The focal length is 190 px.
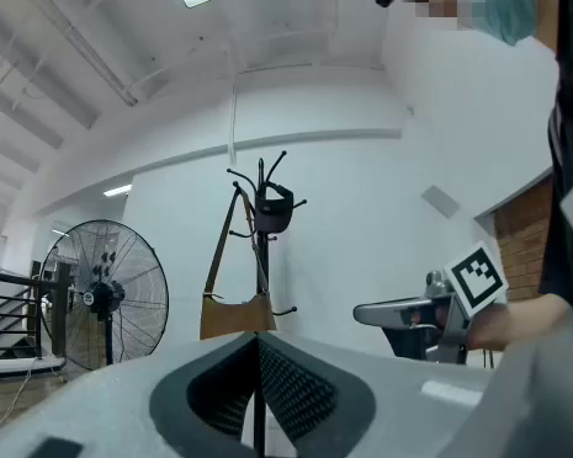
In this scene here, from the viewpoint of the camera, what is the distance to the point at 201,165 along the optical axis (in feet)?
4.337

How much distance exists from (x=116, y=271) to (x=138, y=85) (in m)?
2.317

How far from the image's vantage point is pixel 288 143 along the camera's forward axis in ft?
4.367

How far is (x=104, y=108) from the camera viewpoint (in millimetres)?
1700

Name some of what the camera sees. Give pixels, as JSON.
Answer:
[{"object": "bag", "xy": [238, 314]}]

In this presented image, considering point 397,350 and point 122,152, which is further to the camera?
point 122,152

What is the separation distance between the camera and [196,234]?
113.7cm

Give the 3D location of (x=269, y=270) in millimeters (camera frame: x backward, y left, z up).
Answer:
(-1025, 94, -232)

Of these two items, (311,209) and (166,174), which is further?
(166,174)

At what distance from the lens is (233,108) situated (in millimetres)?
1454

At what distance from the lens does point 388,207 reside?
3.644ft

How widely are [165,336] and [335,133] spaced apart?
1.828 m

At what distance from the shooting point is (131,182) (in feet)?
4.783

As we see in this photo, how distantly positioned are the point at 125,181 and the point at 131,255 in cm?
127.3

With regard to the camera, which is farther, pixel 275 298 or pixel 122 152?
pixel 122 152

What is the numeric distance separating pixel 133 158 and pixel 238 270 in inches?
62.17

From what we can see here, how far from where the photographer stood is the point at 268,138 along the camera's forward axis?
51.50 inches

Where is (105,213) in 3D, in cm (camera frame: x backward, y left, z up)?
(-155.9, 207.1, 22.3)
